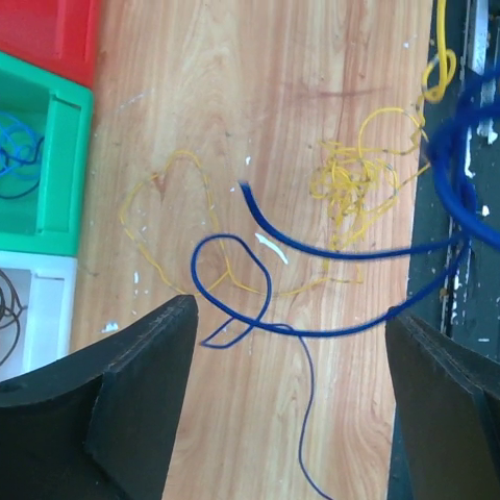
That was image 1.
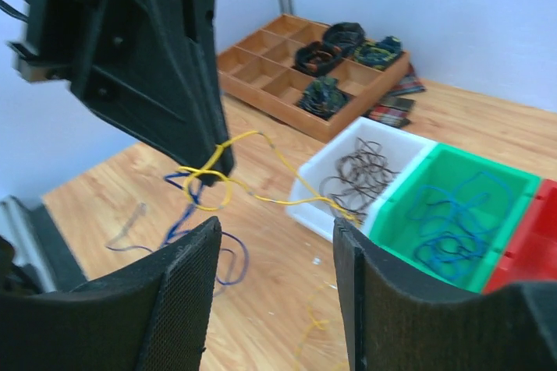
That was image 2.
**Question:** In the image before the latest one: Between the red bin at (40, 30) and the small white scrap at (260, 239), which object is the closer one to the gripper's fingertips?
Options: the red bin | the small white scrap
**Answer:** the small white scrap

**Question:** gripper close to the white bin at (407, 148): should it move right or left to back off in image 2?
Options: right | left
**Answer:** left

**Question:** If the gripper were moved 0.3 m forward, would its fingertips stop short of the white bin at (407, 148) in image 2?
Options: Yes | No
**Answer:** No

